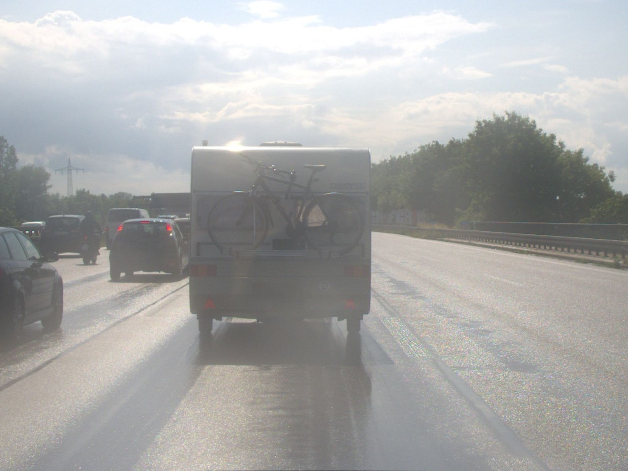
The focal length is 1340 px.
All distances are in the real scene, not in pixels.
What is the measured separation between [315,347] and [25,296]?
3415 millimetres

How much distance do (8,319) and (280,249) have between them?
10.4 feet

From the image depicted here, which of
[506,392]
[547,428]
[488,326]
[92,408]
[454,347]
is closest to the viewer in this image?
[547,428]

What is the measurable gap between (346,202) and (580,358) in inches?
126

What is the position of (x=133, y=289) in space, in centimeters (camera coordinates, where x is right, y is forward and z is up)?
(-369, 2745, -109)

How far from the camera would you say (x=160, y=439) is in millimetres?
9120

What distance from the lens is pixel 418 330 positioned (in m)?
18.0

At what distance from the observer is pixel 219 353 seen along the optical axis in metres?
15.5

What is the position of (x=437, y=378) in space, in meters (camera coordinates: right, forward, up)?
(1.16, 12.65, -1.33)

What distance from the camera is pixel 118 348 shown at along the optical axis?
15422mm

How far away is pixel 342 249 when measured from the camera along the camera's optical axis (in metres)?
15.5

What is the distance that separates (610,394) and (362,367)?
4.65m

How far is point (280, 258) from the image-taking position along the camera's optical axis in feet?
49.5

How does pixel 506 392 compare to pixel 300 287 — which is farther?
pixel 300 287

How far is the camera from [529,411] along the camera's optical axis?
1061cm

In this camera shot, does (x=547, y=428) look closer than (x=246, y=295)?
Yes

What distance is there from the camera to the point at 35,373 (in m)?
13.1

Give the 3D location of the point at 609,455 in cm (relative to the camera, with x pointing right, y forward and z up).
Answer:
(186, 851, -138)

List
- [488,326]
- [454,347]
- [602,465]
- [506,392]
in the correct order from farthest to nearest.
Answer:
1. [488,326]
2. [454,347]
3. [506,392]
4. [602,465]

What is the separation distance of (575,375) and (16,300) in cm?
620

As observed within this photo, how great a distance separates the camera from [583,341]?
16.6 meters

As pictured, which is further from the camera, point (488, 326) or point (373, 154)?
point (488, 326)

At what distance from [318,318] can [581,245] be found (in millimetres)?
40705
